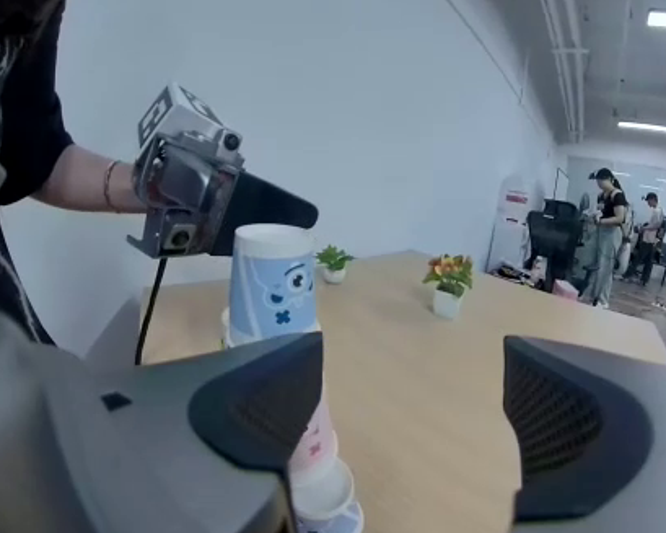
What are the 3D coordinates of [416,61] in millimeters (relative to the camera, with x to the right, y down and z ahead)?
(327, -934, 824)

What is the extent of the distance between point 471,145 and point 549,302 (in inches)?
46.99

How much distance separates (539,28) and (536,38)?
21.7cm

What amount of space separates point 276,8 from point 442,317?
98.2 centimetres

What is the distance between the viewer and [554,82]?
187.1cm

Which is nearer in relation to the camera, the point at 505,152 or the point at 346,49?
the point at 346,49

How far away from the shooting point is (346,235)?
3.074ft

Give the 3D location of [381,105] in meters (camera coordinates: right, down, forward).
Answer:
(0.165, -0.636, 0.823)

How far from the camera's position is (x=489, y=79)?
119.2cm

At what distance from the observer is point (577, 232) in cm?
122.5

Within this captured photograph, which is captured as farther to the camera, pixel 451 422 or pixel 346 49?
pixel 346 49

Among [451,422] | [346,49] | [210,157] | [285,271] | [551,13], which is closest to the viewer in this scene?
[285,271]

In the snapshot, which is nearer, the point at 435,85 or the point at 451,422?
the point at 451,422

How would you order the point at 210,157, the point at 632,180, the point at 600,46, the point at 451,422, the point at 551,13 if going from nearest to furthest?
the point at 210,157, the point at 451,422, the point at 551,13, the point at 600,46, the point at 632,180

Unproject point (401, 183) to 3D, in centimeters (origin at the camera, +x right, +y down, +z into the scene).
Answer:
(29.8, -37.3, 102.5)

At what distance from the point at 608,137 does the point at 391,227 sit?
533.2cm

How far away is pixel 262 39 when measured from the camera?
529 millimetres

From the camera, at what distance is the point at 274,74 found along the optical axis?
1.937 ft

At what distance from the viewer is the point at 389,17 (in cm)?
67.0

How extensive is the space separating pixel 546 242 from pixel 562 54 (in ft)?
7.053

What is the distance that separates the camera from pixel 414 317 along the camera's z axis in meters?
0.564

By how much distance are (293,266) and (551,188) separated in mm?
4761

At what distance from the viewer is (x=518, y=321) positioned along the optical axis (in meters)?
0.508
